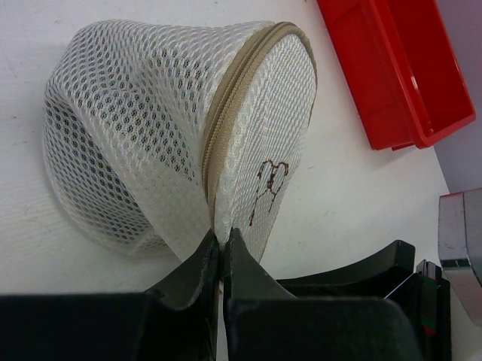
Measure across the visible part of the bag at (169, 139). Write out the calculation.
Real size ≈ 15.3 cm
Edges: (44, 139), (302, 141)
Apparent size = √((302 - 44)² + (141 - 139)²) = 258 px
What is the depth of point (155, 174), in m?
0.146
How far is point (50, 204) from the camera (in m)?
0.192
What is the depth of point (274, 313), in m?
0.033
